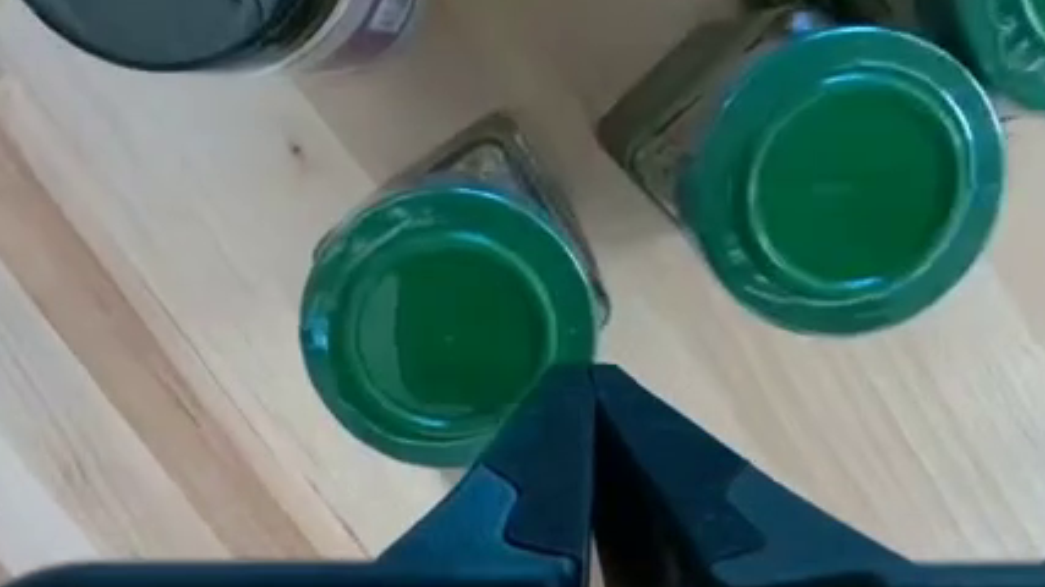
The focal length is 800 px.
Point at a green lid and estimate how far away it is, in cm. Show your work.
Position in the image: (845, 179)
Endpoints: (779, 321), (919, 41)
Apparent span = sqrt((919 - 779)^2 + (321 - 41)^2) = 313 px
True span ≈ 4.3 cm
Distance = focal length * true span / apparent span = 800 * 4.3 / 313 = 11.0 cm
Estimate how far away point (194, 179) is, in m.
0.264
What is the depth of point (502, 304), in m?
0.115
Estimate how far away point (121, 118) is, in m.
0.259
